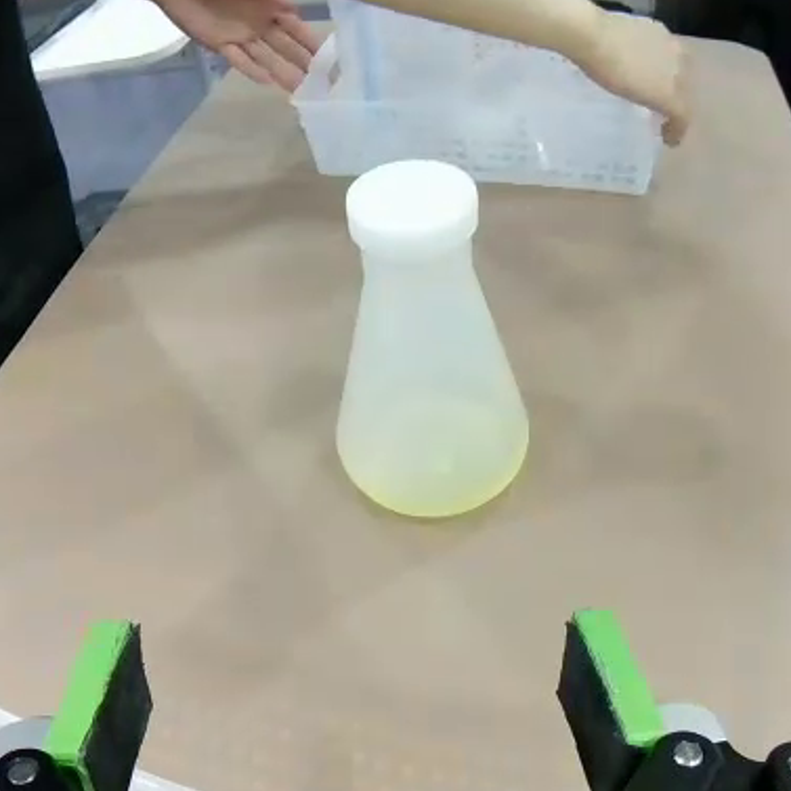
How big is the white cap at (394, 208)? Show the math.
Real span ≈ 5.0 cm
Opposite edges: (347, 208), (477, 208)
Span in pixels = 477 − 347 = 130 px
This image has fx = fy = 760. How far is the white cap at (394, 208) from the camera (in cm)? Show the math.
Depth = focal length × real span / span in pixels = 760 × 5.0 / 130 = 29.2 cm
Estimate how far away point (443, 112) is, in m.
0.526
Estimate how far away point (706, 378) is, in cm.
42.6
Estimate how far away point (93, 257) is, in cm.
58.3
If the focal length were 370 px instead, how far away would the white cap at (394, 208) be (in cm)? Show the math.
Depth = focal length × real span / span in pixels = 370 × 5.0 / 130 = 14.2 cm
